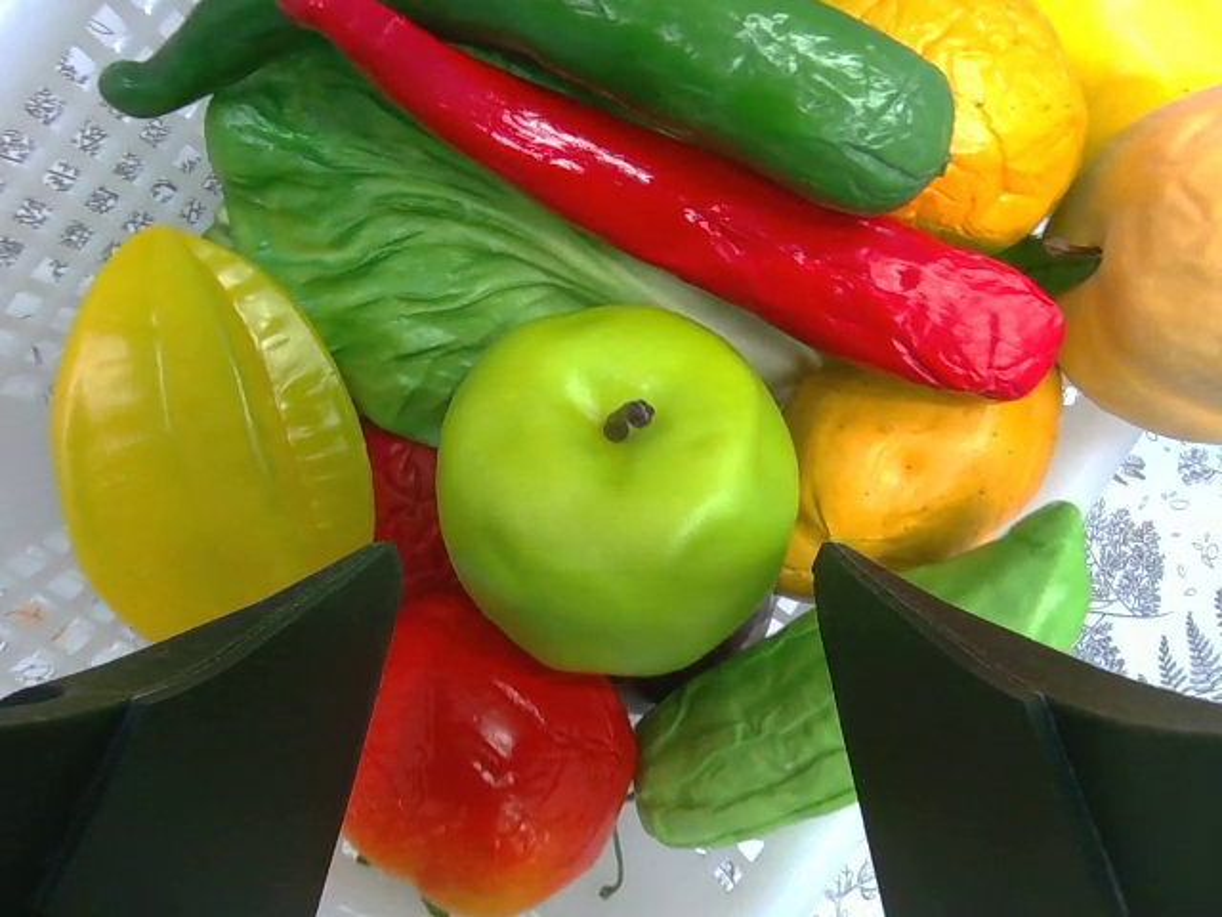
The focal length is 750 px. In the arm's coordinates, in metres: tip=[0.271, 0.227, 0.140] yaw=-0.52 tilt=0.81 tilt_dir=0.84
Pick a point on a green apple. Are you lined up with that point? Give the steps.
Green apple: pixel (617, 463)
Going straight down, the gripper lands at: (604, 563)
Gap right in the picture: about 0.001 m
Gap up in the picture: about 0.020 m
Picture right, in the arm's axes = (cos(yaw), sin(yaw)) = (cos(-0.52), sin(-0.52)) = (0.868, -0.497)
Picture up, in the arm's axes = (-sin(yaw), cos(yaw)) = (0.497, 0.868)
Move = gap right * picture right + gap up * picture up = 0.001 * (0.868, -0.497) + 0.020 * (0.497, 0.868) = (0.011, 0.017) m
Target = tip + move = (0.271, 0.227) + (0.011, 0.017) = (0.282, 0.244) m
Length of the move = sqrt(0.011^2 + 0.017^2) = 0.02025 m
Lined up (within 0.02 m)? 0.02025 >= 0.02, so no
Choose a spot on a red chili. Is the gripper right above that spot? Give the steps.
Red chili: pixel (863, 287)
Going straight down, the gripper lands at: (604, 563)
Gap right in the picture: about 0.052 m
Gap up in the picture: about 0.055 m
Picture right, in the arm's axes = (cos(yaw), sin(yaw)) = (cos(-0.52), sin(-0.52)) = (0.868, -0.497)
Picture up, in the arm's axes = (-sin(yaw), cos(yaw)) = (0.497, 0.868)
Move = gap right * picture right + gap up * picture up = 0.052 * (0.868, -0.497) + 0.055 * (0.497, 0.868) = (0.072, 0.022) m
Target = tip + move = (0.271, 0.227) + (0.072, 0.022) = (0.343, 0.249) m
Length of the move = sqrt(0.072^2 + 0.022^2) = 0.075 m
Lined up (within 0.02 m)? 0.075 >= 0.02, so no
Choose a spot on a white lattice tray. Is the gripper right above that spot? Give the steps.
White lattice tray: pixel (90, 176)
Going straight down, the gripper lands at: (604, 563)
Gap right in the picture: about -0.108 m
Gap up in the picture: about 0.082 m
Picture right, in the arm's axes = (cos(yaw), sin(yaw)) = (cos(-0.52), sin(-0.52)) = (0.868, -0.497)
Picture up, in the arm's axes = (-sin(yaw), cos(yaw)) = (0.497, 0.868)
Move = gap right * picture right + gap up * picture up = -0.108 * (0.868, -0.497) + 0.082 * (0.497, 0.868) = (-0.053, 0.125) m
Target = tip + move = (0.271, 0.227) + (-0.053, 0.125) = (0.218, 0.352) m
Length of the move = sqrt((-0.053)^2 + 0.125^2) = 0.136 m
Lined up (within 0.02 m)? 0.136 >= 0.02, so no
